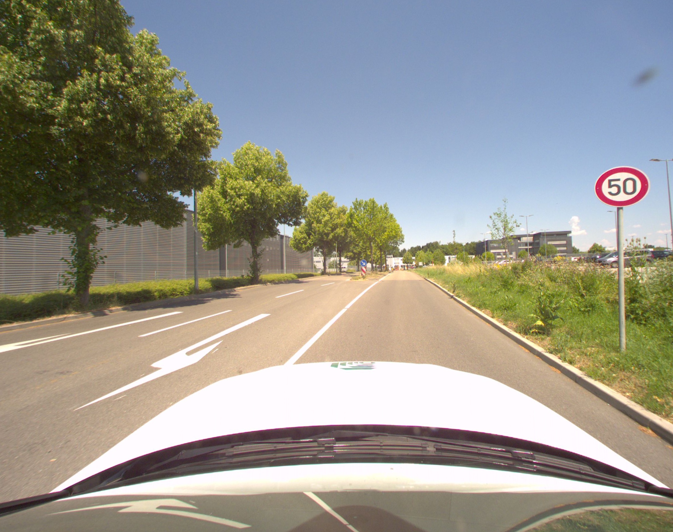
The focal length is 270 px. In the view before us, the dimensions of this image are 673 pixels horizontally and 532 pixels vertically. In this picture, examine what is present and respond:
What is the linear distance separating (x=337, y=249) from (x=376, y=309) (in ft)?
113

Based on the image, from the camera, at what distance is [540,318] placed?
16.4 feet

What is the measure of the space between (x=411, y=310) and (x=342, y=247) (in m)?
36.2

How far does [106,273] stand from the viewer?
22.5 metres

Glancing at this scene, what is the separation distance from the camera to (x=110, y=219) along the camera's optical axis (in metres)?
10.9

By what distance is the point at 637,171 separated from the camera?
3.73 metres

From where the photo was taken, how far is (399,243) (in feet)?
183

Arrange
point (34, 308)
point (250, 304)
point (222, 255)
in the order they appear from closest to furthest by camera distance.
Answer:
point (250, 304) → point (34, 308) → point (222, 255)

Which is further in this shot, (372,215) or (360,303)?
(372,215)

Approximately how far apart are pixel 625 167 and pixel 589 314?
111 inches

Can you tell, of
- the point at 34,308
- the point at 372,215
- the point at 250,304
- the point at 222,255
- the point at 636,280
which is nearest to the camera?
the point at 636,280

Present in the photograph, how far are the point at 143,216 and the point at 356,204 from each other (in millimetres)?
21489

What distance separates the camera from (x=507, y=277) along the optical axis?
398 inches

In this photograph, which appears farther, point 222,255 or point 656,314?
point 222,255

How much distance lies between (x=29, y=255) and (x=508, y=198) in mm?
30448

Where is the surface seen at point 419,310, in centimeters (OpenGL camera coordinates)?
(261, -135, -845)

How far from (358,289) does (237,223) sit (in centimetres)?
846

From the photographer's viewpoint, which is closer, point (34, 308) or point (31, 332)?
point (31, 332)

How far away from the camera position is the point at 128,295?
13.9 meters

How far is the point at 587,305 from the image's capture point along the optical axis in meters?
5.68

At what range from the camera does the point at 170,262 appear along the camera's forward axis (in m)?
26.7

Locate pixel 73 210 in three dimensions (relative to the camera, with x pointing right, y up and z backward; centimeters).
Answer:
(-821, 173, -896)

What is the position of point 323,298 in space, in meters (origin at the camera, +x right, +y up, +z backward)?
(-0.48, -1.26, -10.98)
